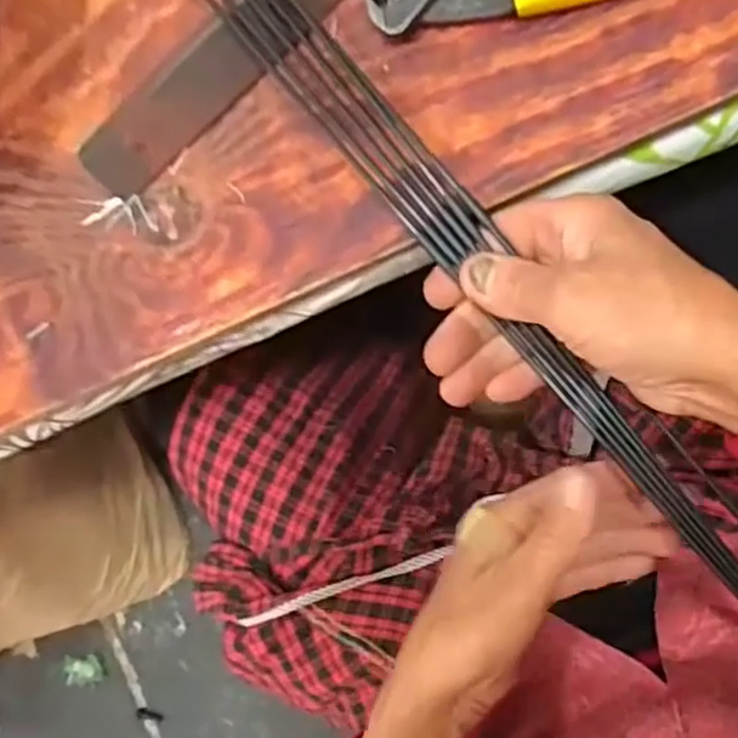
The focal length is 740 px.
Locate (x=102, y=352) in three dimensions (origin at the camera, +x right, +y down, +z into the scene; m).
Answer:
(-0.124, -0.002, 0.388)

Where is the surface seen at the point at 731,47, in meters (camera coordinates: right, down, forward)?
(0.153, -0.130, 0.316)

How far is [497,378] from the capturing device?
328 mm

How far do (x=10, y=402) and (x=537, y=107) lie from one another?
11.40 inches

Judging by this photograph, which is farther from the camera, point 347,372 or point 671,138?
point 347,372

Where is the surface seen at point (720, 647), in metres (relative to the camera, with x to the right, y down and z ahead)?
(0.189, 0.149, 0.352)

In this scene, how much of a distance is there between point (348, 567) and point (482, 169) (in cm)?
27.2

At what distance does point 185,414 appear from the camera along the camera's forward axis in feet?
1.76

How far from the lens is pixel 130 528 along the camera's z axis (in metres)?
1.12

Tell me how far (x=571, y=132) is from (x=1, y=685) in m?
1.40

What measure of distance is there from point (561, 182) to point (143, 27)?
20.4cm

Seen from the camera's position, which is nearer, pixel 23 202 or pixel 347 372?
pixel 23 202

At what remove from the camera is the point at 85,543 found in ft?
3.46

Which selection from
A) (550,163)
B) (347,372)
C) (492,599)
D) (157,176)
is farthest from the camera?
(347,372)

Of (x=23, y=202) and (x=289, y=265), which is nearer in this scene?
(x=289, y=265)

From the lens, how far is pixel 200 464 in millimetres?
533

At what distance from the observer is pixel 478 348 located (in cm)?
33.1

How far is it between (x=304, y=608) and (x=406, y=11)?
1.095 feet

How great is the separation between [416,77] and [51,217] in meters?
0.19

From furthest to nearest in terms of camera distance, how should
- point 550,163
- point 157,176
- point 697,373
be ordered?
1. point 157,176
2. point 550,163
3. point 697,373

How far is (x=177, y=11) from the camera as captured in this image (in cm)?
38.9

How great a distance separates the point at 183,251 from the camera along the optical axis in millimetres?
380

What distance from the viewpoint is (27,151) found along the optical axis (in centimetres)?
40.7
